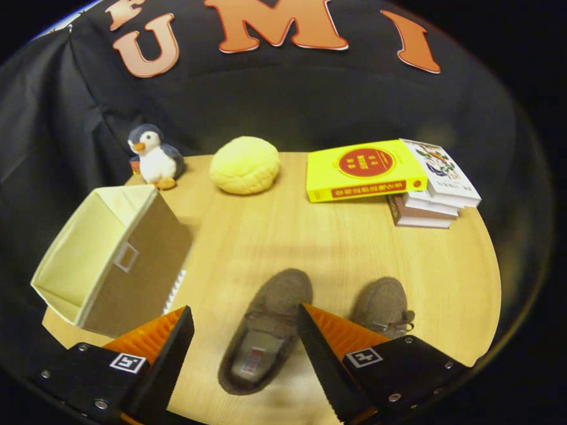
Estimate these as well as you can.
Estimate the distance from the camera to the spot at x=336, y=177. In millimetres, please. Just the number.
461
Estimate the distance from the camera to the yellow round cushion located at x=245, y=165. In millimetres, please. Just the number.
449
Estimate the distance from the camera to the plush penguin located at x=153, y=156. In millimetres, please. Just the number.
508
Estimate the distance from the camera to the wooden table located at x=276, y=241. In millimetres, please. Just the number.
412
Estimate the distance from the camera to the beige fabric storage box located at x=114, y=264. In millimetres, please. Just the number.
201
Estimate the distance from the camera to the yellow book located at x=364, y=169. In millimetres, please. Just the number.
449
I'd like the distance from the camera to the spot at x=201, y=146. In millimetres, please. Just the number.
784
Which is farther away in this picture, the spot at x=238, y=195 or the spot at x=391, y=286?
spot at x=238, y=195
